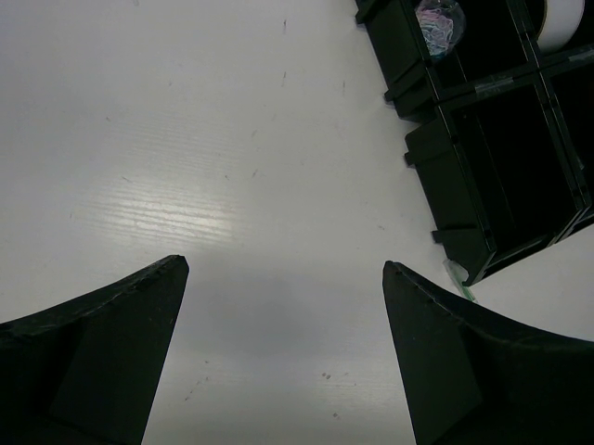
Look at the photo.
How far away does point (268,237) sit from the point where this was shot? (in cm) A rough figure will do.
about 36 centimeters
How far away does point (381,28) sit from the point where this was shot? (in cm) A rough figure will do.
about 36 centimeters
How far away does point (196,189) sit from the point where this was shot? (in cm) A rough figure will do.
about 34 centimeters
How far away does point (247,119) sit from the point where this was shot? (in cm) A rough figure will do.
about 36 centimeters
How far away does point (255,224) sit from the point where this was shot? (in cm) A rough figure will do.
about 35 centimeters
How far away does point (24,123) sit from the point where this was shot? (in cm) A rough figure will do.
about 31 centimeters
